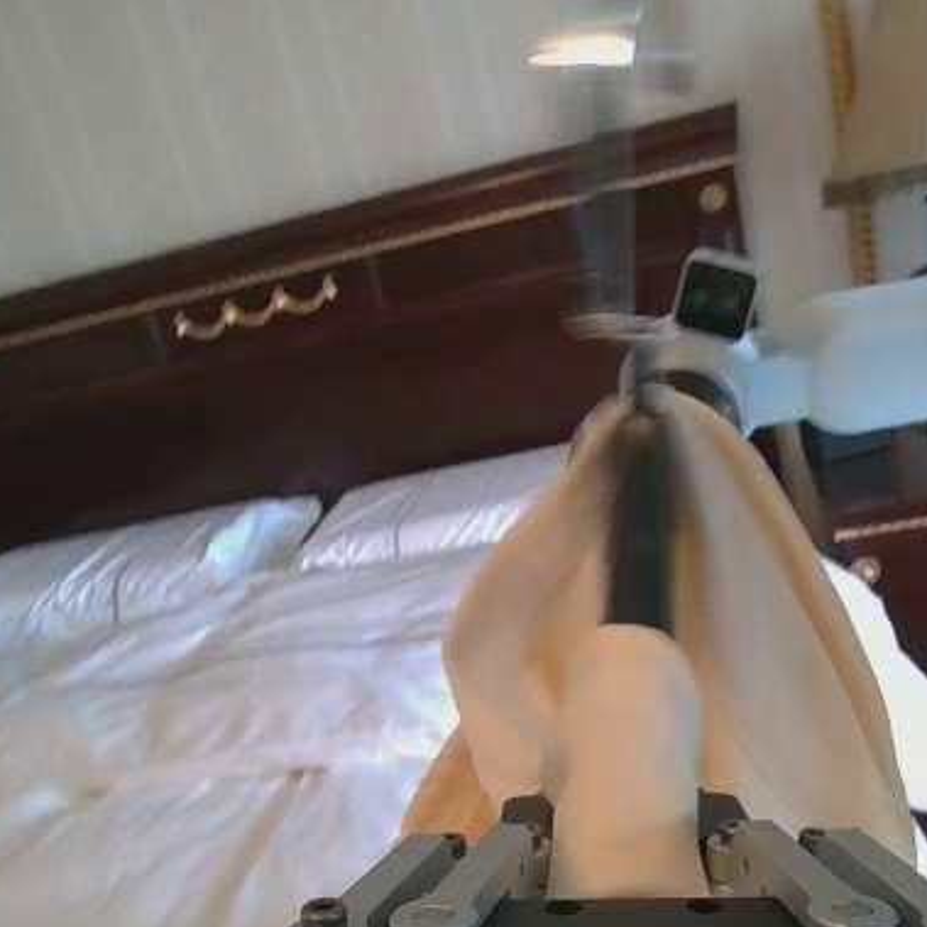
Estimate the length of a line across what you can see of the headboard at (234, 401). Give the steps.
Actual size ≈ 50.5 cm
Edges: (194, 247), (259, 493)
Apparent size = √((259 − 194)² + (493 − 247)²) = 254 px
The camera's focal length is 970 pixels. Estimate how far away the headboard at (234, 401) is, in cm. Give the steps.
Depth = focal length × actual size / apparent size = 970 × 50.5 / 254 = 192.9 cm
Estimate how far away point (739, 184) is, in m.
1.76
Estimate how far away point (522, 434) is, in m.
1.95
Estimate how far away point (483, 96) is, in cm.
176.2
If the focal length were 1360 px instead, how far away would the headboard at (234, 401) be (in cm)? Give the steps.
Depth = focal length × actual size / apparent size = 1360 × 50.5 / 254 = 270.4 cm
